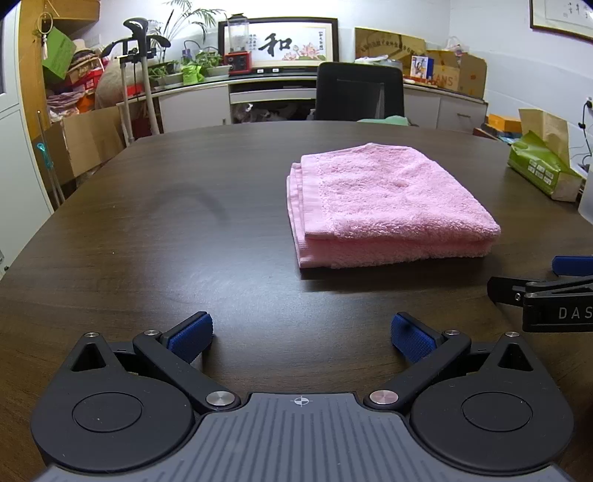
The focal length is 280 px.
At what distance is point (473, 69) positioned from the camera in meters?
1.283

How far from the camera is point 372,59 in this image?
1379 millimetres

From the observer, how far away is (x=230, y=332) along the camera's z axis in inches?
5.97

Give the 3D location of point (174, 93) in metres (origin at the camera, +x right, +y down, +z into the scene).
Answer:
(-0.729, -0.884, 1.238)

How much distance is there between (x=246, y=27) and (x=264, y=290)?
6.242ft

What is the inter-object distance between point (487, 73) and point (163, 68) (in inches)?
83.10

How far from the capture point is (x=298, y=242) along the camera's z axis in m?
0.196

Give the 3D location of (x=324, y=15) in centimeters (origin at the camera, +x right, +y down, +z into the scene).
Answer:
(14.4, -172.0, 145.9)

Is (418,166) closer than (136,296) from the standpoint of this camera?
No

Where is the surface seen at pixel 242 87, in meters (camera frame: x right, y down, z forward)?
(-0.353, -0.938, 1.348)

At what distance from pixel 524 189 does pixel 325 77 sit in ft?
3.741

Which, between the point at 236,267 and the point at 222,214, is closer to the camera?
the point at 236,267

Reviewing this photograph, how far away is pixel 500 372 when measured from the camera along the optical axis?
0.061 meters

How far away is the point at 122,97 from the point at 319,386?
193.9 cm

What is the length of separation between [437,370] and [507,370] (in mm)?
23

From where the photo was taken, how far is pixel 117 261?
0.649 feet

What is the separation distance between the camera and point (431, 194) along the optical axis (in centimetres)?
23.1

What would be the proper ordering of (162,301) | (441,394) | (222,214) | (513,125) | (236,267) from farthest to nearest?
(513,125), (222,214), (236,267), (162,301), (441,394)

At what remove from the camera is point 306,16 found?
57.28 inches

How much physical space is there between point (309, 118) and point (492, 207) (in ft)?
3.370

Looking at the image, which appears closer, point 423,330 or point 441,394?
point 441,394

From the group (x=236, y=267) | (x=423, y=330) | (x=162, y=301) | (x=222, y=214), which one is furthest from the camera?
(x=222, y=214)

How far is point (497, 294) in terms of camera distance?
156 millimetres
